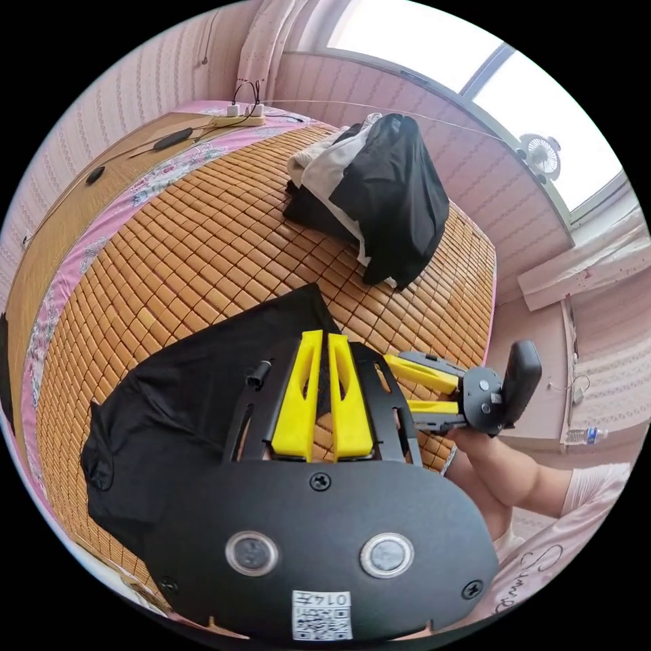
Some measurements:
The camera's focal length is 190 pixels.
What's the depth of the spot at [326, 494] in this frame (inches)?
1.6 in.
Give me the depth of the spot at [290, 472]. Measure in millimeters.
47 mm from the camera.
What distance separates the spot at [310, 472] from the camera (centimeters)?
It's 4.7 cm away.
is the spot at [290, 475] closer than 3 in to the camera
Yes.
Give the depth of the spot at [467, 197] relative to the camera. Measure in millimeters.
Close to 789 mm.
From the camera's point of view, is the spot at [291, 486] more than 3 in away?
No.
